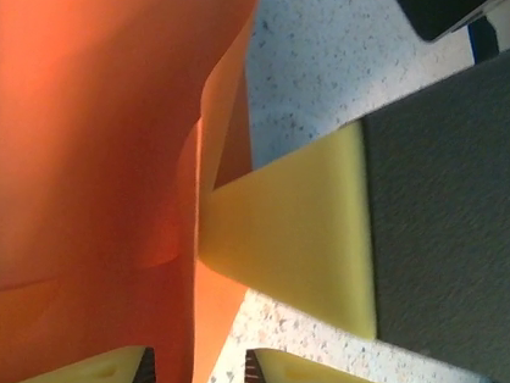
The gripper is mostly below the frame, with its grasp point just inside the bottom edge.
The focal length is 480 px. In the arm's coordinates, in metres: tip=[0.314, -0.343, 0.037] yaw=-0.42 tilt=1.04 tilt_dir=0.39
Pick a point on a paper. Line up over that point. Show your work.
Paper: pixel (86, 123)
Where the gripper would land: (115, 358)
Gap right in the image ≈ -0.013 m
Gap up in the image ≈ 0.053 m
Image right, in the arm's axes = (cos(yaw), sin(yaw)) = (cos(-0.42), sin(-0.42)) = (0.913, -0.408)
Image up, in the arm's axes = (-sin(yaw), cos(yaw)) = (0.408, 0.913)
Move = gap right · image right + gap up · image up = -0.013 · (0.913, -0.408) + 0.053 · (0.408, 0.913) = (0.010, 0.054) m
Target = tip + move = (0.314, -0.343) + (0.010, 0.054) = (0.324, -0.289) m
Distance to move = √(0.010² + 0.054²) = 0.055 m
Lined up before the move (within 0.02 m)? 0.055 ≥ 0.02, so no
